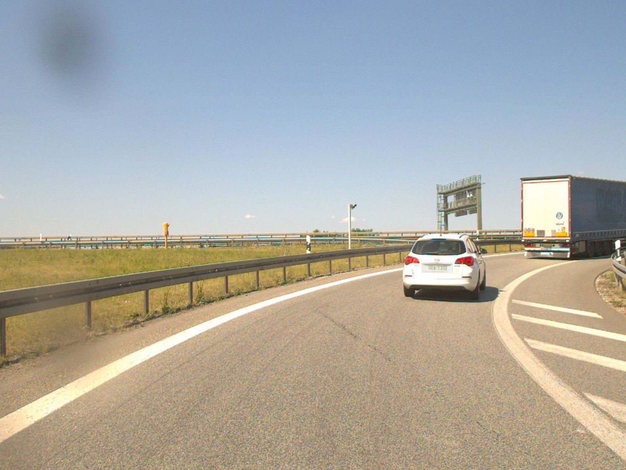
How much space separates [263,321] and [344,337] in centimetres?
208

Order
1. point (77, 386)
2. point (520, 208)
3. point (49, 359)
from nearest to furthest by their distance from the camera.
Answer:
point (77, 386) < point (49, 359) < point (520, 208)

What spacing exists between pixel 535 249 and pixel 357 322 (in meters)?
24.9

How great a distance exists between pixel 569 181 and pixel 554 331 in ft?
78.4

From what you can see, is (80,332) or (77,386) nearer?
(77,386)

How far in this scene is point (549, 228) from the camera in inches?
1304

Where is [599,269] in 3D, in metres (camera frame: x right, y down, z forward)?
(11.43, 1.29, 26.51)

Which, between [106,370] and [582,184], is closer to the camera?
[106,370]

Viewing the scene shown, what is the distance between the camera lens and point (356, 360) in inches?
309

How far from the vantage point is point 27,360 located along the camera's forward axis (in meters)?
7.61

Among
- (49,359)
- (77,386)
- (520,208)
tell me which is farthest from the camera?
(520,208)

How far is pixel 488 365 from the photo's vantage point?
7.96 metres

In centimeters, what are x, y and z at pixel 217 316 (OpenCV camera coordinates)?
(-164, 135, 1148)

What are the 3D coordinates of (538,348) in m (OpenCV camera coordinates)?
(3.09, 1.49, 9.13)

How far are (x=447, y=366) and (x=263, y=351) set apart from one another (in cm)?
229

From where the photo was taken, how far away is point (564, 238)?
3264 cm

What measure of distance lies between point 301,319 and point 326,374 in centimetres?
442

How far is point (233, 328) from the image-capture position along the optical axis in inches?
404

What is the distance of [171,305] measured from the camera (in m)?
12.5

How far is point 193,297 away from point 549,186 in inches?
952

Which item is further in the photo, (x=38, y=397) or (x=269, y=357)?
(x=269, y=357)

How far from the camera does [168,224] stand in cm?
5046

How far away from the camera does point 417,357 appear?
838cm
